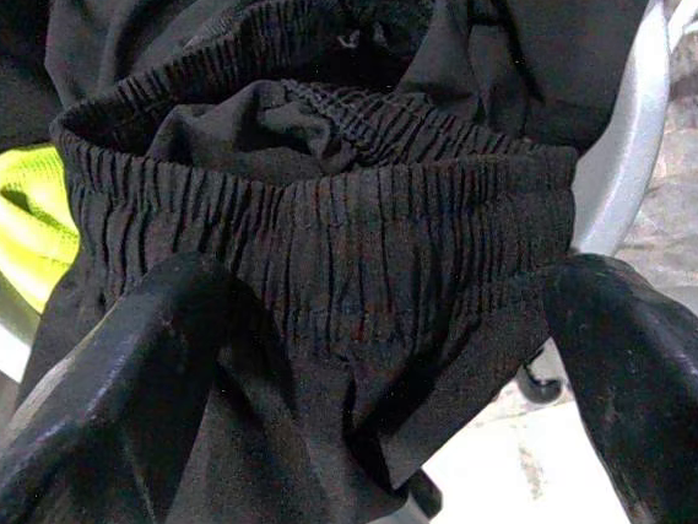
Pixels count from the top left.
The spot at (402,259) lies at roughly 10.1 cm from the camera.
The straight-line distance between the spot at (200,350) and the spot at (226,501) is 4.4 cm.
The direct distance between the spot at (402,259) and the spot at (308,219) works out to 2.1 cm.
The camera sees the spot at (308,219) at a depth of 10.1 cm.
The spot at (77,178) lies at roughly 10.5 cm from the camera.
